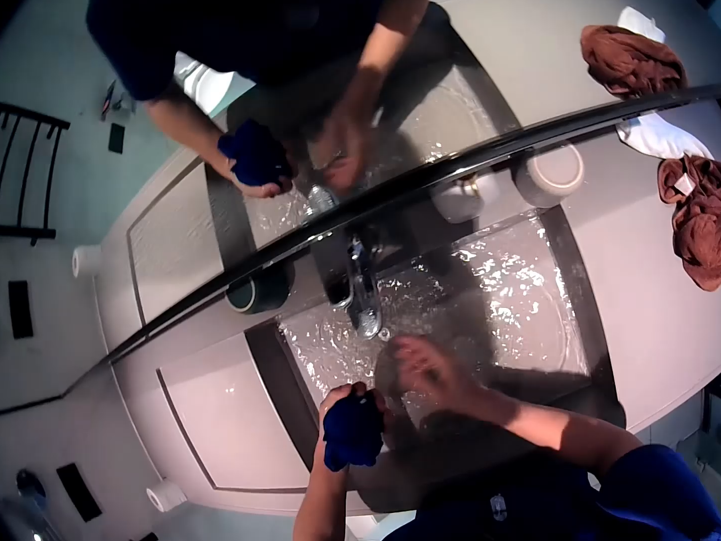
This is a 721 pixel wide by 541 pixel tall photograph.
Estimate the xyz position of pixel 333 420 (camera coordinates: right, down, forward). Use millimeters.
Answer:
(-44, 214, 406)

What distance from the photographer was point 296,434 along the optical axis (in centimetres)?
67.4

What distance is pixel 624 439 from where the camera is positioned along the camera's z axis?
225 millimetres

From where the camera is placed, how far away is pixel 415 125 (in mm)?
580

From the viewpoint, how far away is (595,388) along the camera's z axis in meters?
0.432

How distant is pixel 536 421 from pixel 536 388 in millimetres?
248

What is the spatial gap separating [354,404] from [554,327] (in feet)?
1.314

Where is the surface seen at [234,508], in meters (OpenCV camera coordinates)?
(-0.372, 0.627, 0.593)

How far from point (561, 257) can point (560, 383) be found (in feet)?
0.869

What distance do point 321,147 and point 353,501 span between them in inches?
24.50

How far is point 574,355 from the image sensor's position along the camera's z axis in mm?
486

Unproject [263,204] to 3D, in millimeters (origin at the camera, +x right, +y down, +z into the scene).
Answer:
(-230, -153, 692)

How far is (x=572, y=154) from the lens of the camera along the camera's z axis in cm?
28.6

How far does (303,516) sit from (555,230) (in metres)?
0.606

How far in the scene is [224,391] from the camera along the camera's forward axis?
575 mm

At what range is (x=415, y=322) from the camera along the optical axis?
0.586 metres

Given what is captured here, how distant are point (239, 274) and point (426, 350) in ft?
0.958

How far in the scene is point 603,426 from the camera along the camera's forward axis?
10.06 inches
